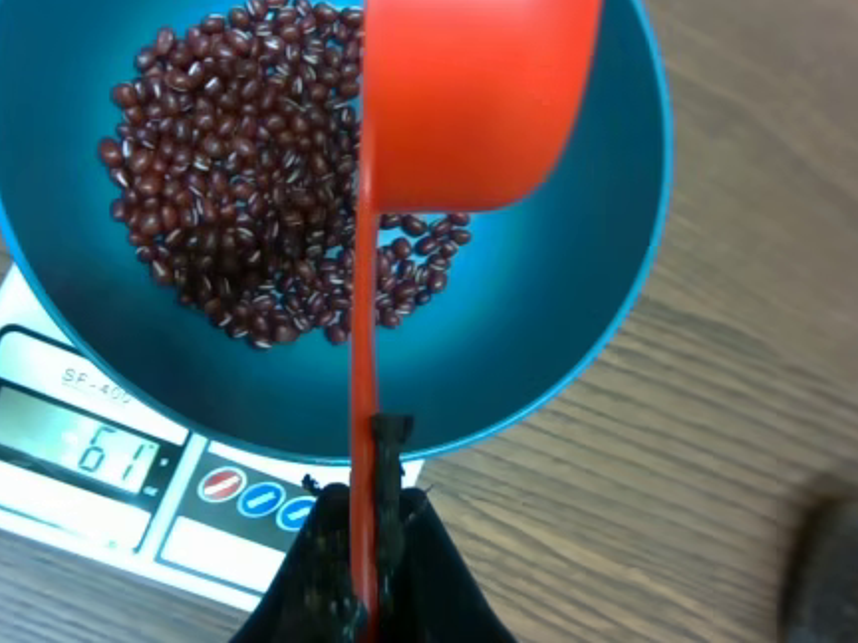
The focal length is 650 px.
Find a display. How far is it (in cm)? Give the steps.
Pixel: (40, 427)
Edges: (61, 465), (79, 414)
Size in pixels = sqrt((79 - 61)^2 + (465 - 414)^2) = 54 px
Actual size ≈ 1.7 cm
Distance from the camera = focal length * actual size / size in pixels = 650 * 1.7 / 54 = 20.5 cm
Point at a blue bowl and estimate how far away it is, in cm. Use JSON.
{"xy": [489, 348], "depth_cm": 19.3}
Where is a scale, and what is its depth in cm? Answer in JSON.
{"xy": [58, 463], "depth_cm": 20.8}
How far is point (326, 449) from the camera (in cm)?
14.7
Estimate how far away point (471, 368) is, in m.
0.189
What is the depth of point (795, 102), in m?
0.320
